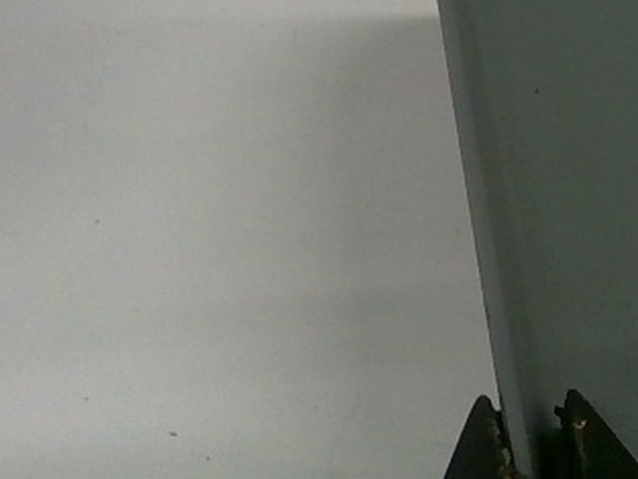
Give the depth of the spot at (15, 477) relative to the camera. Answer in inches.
about 6.4 inches
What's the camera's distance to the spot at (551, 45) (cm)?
about 13.7 centimeters
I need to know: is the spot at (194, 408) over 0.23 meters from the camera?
no
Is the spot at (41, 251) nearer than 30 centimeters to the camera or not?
yes
